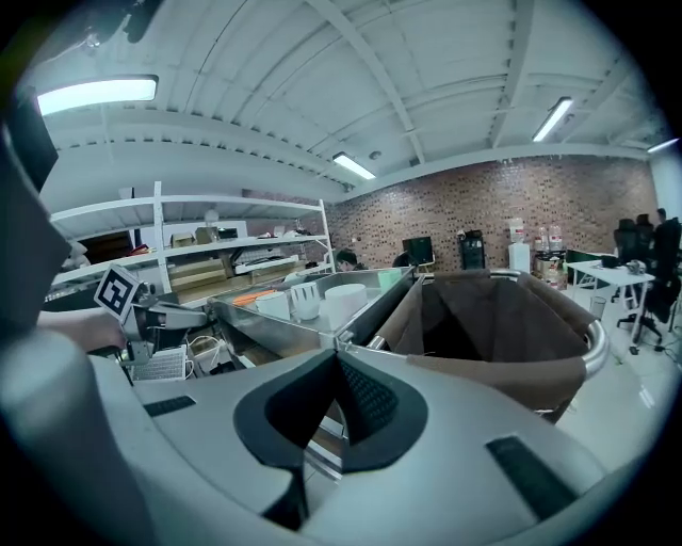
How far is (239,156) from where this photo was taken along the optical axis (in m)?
1.767

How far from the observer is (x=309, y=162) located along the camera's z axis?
228.4 centimetres

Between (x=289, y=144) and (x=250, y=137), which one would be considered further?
(x=289, y=144)

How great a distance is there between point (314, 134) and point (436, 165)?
243.1cm

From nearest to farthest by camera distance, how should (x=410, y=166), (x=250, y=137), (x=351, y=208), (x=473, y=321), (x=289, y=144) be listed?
(x=473, y=321), (x=250, y=137), (x=289, y=144), (x=410, y=166), (x=351, y=208)

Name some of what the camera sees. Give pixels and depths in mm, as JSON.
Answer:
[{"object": "white cup", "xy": [344, 304], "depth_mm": 305}]

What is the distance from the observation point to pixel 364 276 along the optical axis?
65.5cm

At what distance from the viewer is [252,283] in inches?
55.92

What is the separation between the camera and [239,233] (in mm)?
5708

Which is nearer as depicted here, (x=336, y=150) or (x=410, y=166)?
(x=336, y=150)

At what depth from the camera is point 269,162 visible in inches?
85.36

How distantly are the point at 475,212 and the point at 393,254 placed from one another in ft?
6.224

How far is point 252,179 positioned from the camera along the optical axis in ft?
6.675

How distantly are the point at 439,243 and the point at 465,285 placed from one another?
307.0 cm

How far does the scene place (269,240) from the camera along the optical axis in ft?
5.058

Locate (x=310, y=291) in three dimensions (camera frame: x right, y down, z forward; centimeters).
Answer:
(-7.5, 5.4, 42.5)

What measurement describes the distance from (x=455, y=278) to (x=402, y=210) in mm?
3283

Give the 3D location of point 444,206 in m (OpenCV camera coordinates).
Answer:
(2.116, -1.299, 2.729)
